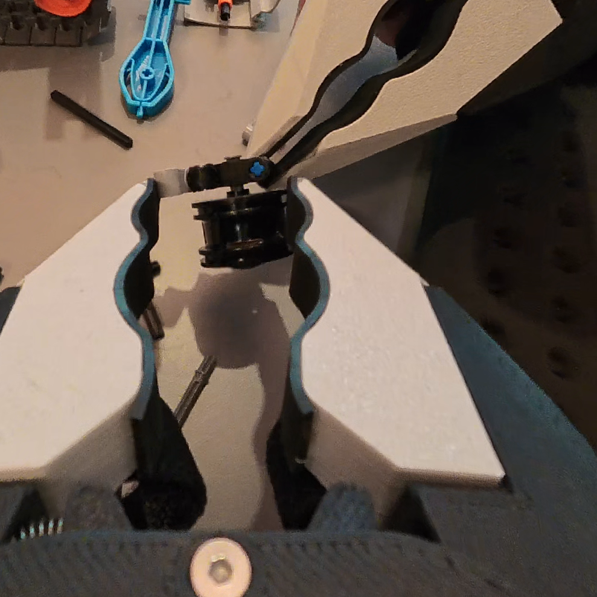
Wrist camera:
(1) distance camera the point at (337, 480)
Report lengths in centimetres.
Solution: 7.5 cm.
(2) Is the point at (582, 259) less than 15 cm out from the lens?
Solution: No.
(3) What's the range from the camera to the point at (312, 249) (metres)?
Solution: 0.104 m.
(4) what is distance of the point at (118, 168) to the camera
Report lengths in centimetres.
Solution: 19.8 cm.
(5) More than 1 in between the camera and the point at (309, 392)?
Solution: Yes.
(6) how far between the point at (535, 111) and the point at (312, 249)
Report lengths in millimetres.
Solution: 186 mm.
